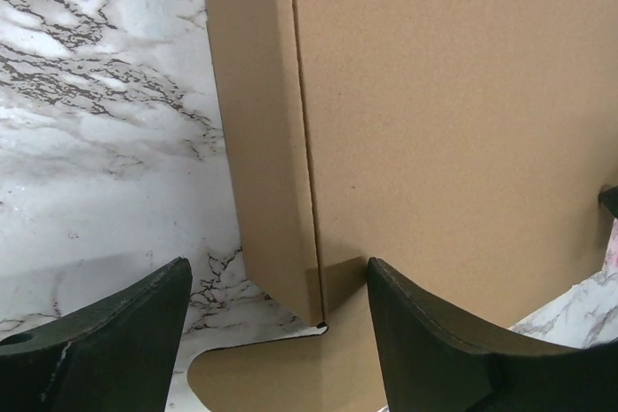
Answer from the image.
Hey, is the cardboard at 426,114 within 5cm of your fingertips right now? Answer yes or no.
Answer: no
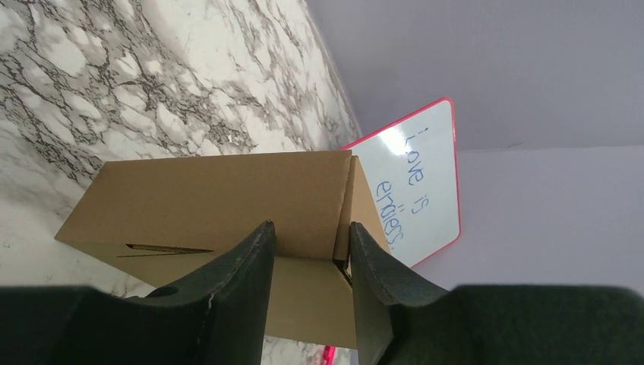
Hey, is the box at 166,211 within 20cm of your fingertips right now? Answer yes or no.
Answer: yes
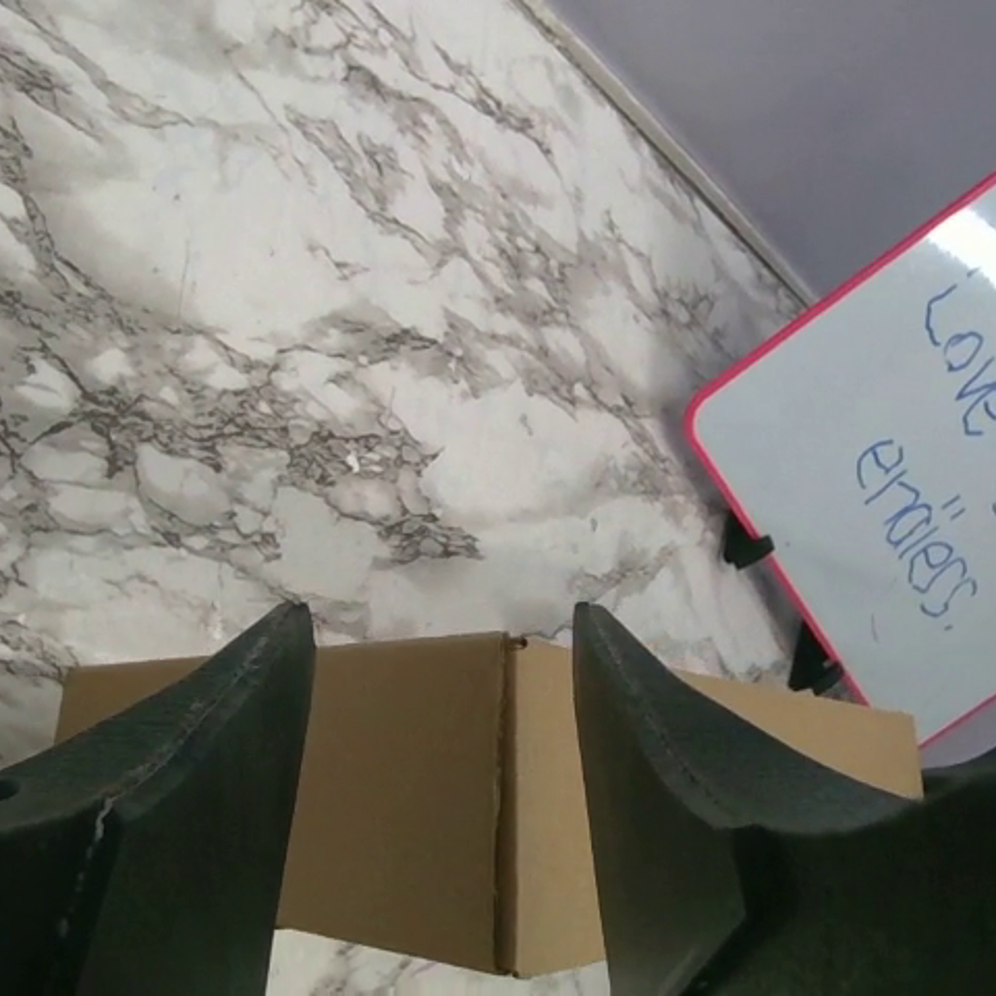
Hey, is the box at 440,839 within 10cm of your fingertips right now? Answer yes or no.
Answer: yes
